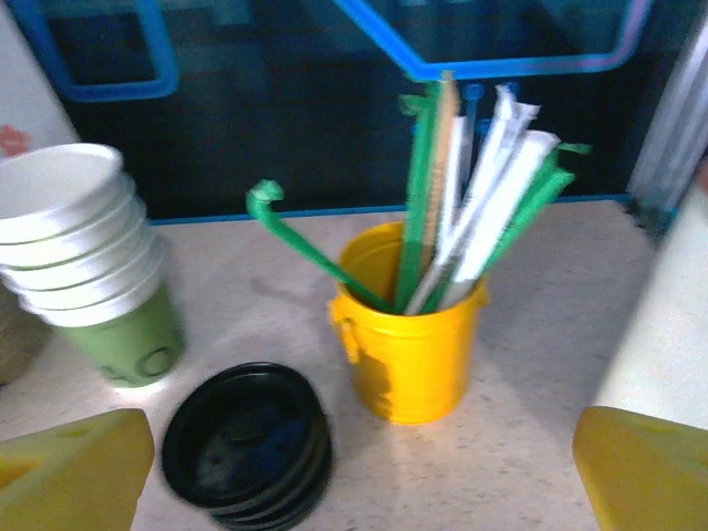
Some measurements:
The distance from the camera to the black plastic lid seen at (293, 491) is 23 centimeters.
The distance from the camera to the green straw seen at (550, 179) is 23 centimeters.
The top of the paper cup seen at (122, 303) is 10 centimeters above the work surface.
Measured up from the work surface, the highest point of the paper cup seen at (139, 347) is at 8 centimeters.
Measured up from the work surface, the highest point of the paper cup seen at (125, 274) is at 12 centimeters.
